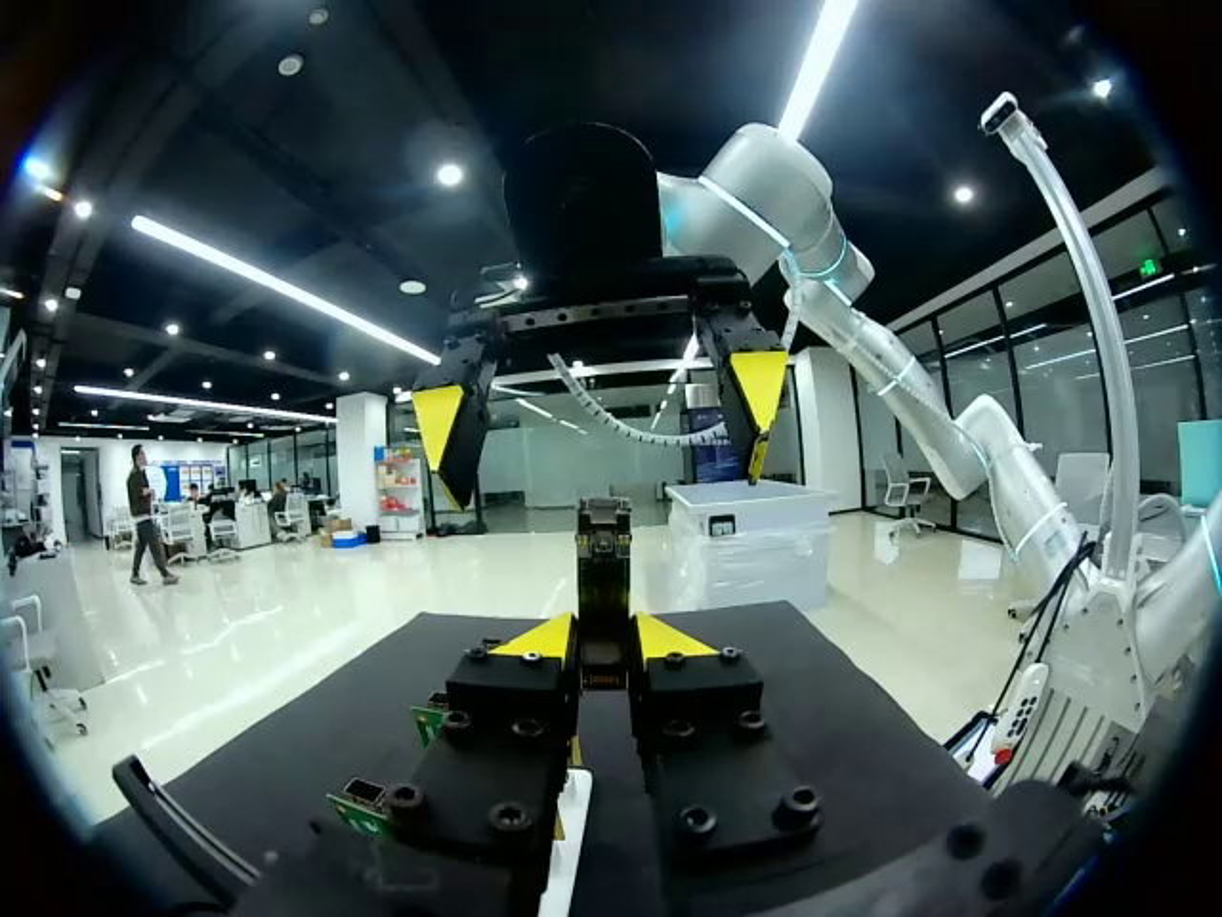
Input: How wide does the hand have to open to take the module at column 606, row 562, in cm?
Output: Approximately 1.4 centimeters
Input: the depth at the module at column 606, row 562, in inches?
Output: Approximately 4.0 inches
